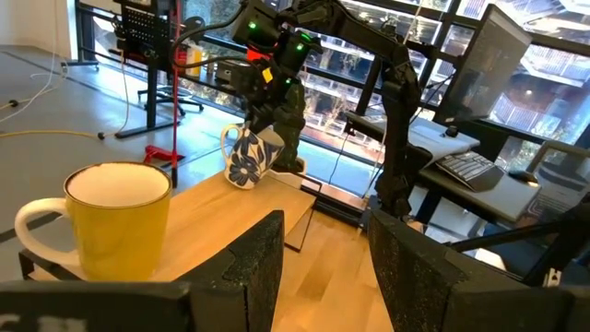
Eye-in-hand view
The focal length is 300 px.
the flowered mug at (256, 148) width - 10 centimeters
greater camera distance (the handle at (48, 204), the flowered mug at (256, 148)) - the flowered mug
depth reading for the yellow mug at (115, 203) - 29 centimeters
